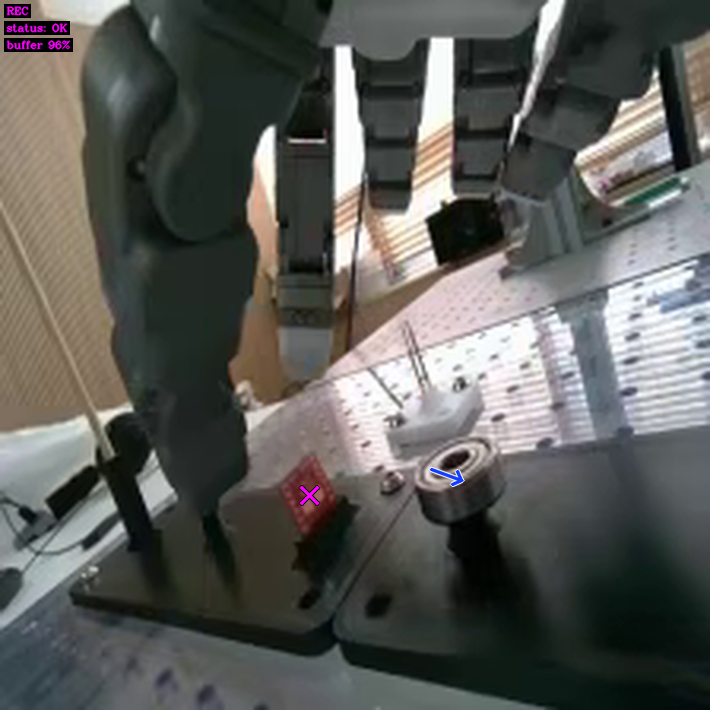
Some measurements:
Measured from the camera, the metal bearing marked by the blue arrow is 4.3 in away.
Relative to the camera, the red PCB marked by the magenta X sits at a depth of 6.1 in.
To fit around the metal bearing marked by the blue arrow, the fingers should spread 0.8 in.
